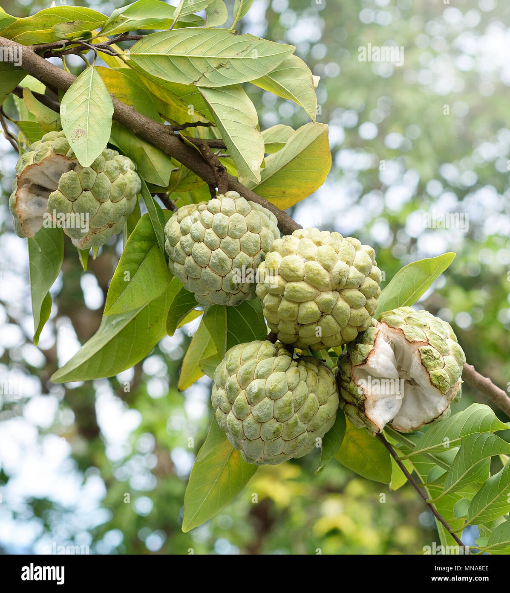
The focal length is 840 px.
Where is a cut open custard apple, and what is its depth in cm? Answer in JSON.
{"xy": [73, 192], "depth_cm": 54.2}
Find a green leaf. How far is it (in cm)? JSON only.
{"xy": [207, 56], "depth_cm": 56.0}
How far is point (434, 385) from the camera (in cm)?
52.6
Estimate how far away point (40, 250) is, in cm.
61.8
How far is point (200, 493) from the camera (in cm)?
59.8
